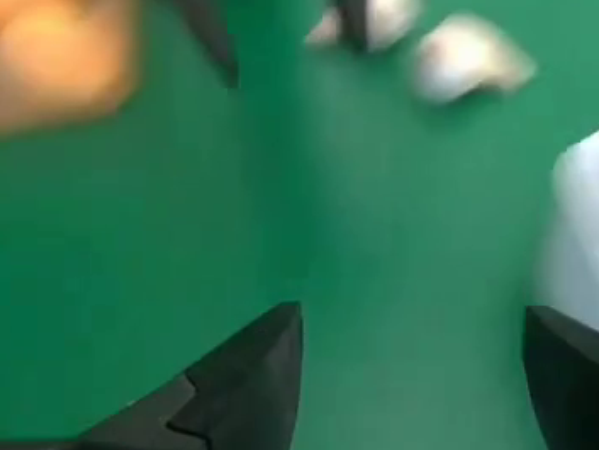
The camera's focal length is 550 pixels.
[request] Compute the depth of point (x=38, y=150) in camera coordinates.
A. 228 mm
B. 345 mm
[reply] B
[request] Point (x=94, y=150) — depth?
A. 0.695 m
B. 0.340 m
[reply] B
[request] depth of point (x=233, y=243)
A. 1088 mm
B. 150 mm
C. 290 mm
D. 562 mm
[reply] C
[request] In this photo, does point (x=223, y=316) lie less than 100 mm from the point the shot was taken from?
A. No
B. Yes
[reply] A
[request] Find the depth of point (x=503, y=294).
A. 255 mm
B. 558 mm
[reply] A
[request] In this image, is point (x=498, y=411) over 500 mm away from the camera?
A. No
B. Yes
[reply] A
